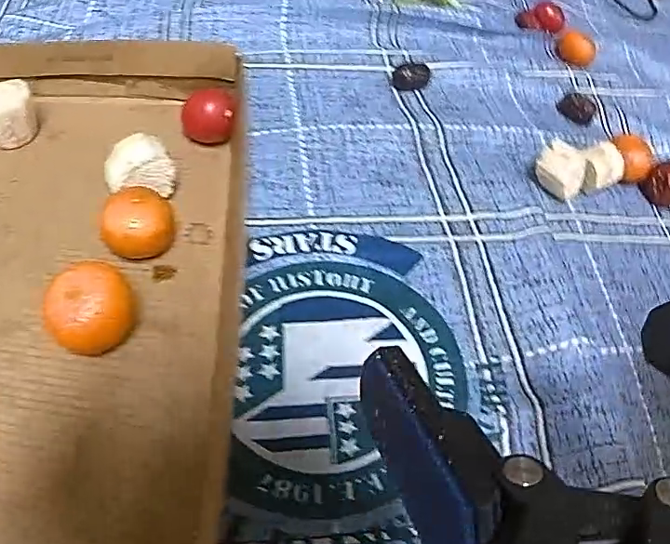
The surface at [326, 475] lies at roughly 20.4 centimetres from the camera.
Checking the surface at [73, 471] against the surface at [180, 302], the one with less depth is the surface at [73, 471].
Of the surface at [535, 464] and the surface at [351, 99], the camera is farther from the surface at [351, 99].
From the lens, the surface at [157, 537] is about 17.5 centimetres away.
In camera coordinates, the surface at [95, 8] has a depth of 38.6 centimetres.
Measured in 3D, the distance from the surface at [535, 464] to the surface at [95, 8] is 44.0 centimetres.
